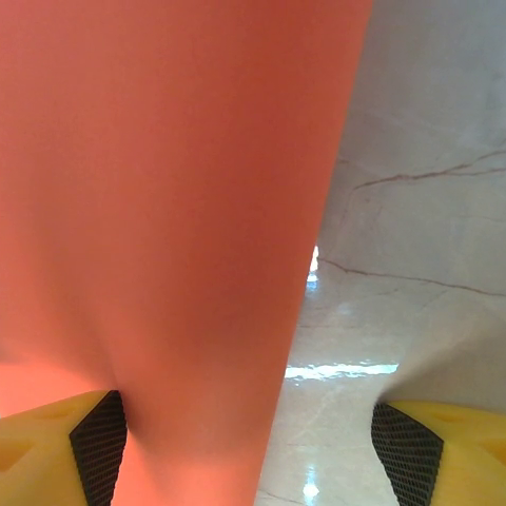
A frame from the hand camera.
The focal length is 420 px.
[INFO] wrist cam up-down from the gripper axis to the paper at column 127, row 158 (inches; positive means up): +2
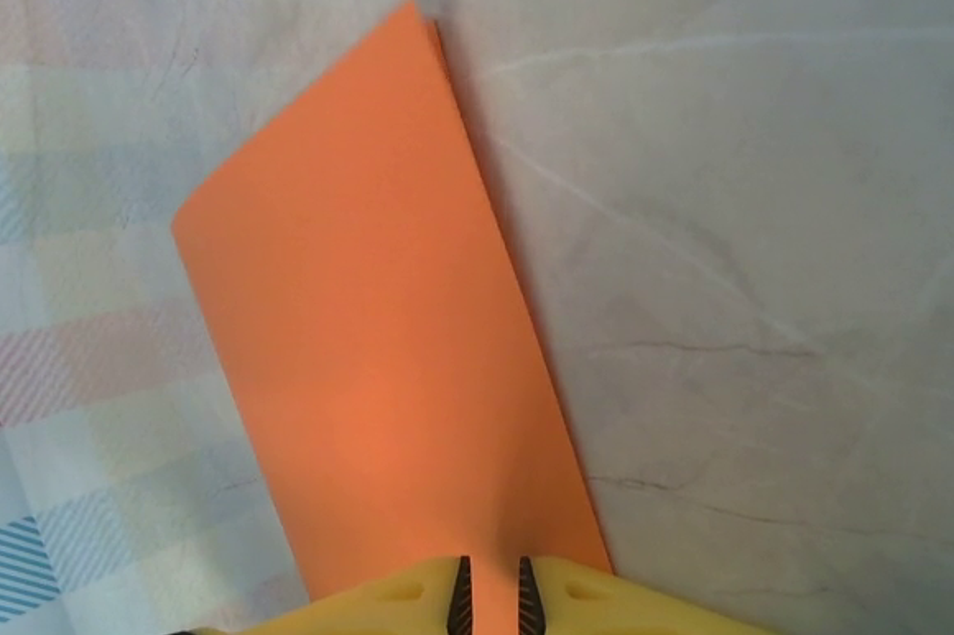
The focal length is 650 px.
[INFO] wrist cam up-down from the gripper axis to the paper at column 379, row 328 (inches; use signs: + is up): +1
